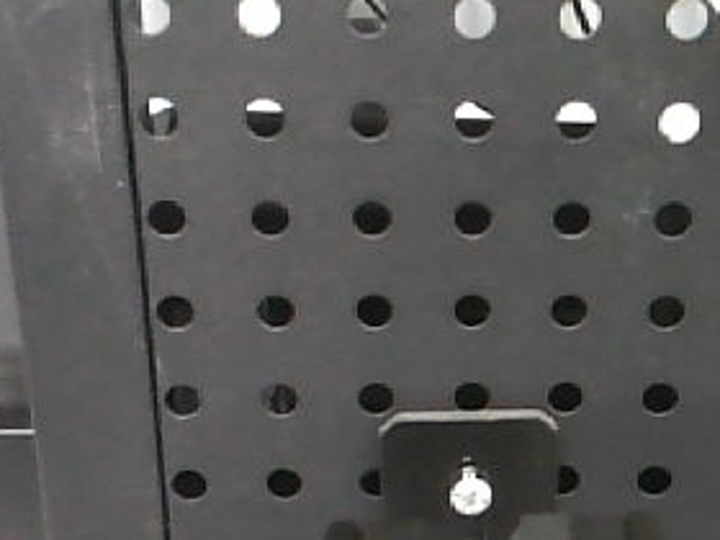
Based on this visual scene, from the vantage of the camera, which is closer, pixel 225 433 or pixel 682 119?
pixel 682 119

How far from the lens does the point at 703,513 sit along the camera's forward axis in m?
0.201

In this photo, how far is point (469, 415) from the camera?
0.655 ft

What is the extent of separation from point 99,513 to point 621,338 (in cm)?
9.1

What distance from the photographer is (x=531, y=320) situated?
0.653ft

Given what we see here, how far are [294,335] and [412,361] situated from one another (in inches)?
0.76

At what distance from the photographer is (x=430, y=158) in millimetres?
191

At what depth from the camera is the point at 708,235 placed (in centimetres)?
19.0

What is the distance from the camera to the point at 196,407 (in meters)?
0.210

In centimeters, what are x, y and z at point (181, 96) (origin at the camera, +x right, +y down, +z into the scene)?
(-2.6, -2.6, 19.0)

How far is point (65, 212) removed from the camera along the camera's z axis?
19.5 cm

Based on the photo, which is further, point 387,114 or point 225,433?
point 225,433

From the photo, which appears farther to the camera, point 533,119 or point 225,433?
point 225,433

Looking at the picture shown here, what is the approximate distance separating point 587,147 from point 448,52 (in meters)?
0.025

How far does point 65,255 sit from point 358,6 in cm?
5.9

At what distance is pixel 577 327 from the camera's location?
199 mm

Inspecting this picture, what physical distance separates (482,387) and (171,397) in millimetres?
50

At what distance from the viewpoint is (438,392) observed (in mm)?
204

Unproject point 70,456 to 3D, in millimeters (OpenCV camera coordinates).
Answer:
(-47, 30, 212)

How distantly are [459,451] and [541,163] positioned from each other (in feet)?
0.154

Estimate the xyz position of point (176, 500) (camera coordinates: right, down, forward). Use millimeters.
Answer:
(-30, 39, 216)
